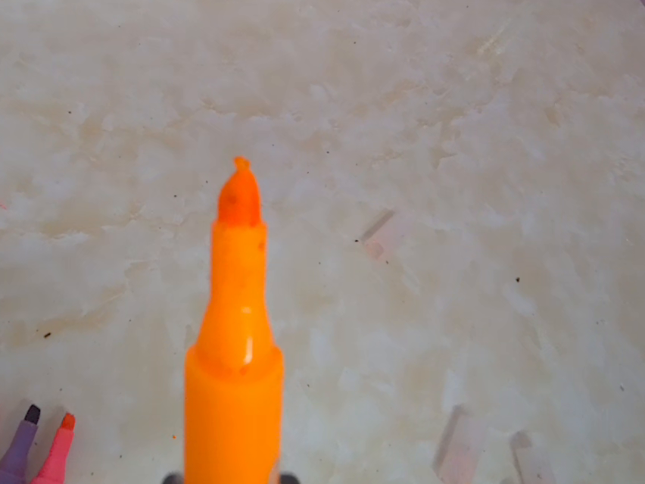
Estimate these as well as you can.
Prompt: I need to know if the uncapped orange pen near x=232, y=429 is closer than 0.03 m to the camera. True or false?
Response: false

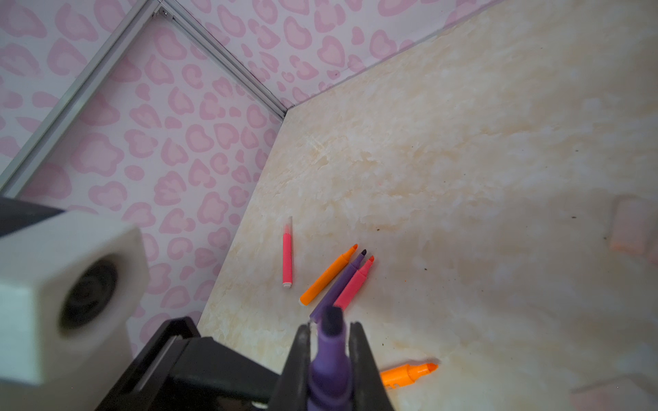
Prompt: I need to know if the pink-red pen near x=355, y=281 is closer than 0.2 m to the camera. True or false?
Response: false

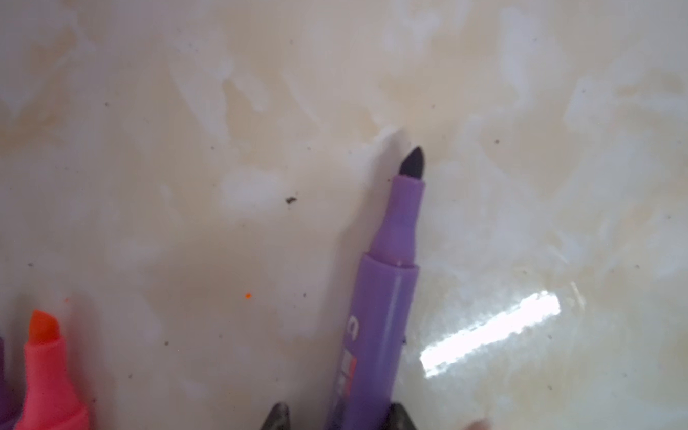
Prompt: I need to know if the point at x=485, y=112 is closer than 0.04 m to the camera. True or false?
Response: false

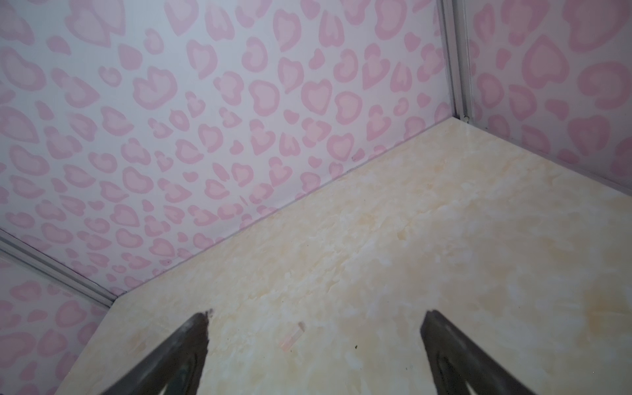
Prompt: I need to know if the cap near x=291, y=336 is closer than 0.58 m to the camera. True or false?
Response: true

